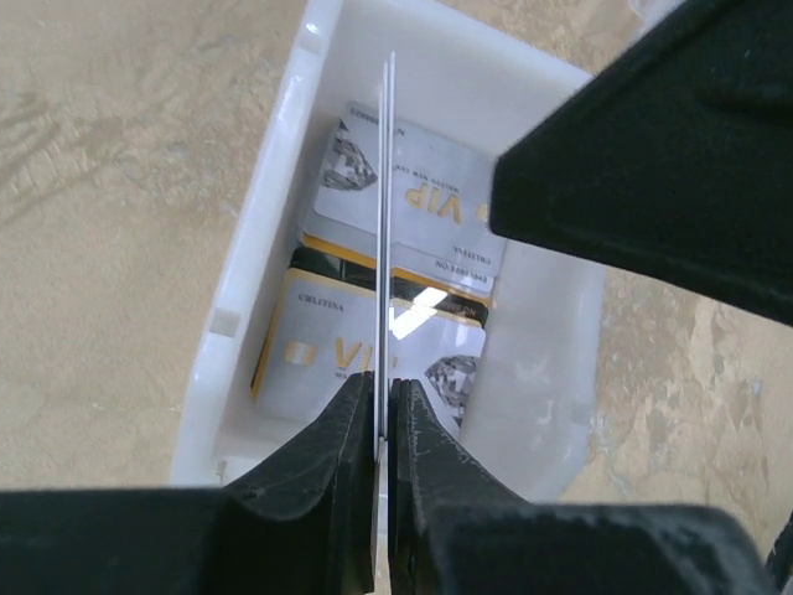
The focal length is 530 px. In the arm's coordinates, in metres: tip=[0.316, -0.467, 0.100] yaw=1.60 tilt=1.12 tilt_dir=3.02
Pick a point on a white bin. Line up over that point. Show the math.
White bin: pixel (482, 86)
Spot straight below the gripper: (337, 405)
Error right in the picture ≈ 0.039 m
Error up in the picture ≈ 0.115 m
Picture right, in the arm's axes = (cos(yaw), sin(yaw)) = (cos(1.60), sin(1.60)) = (-0.029, 1.000)
Picture up, in the arm's axes = (-sin(yaw), cos(yaw)) = (-1.000, -0.029)
Move = error right · picture right + error up · picture up = 0.039 · (-0.029, 1.000) + 0.115 · (-1.000, -0.029) = (-0.116, 0.036) m
New position = tip + move = (0.316, -0.467) + (-0.116, 0.036) = (0.200, -0.431) m
Distance to move = √((-0.116)² + 0.036²) = 0.121 m
Already lined up (within 0.02 m)? 0.121 ≥ 0.02, so no
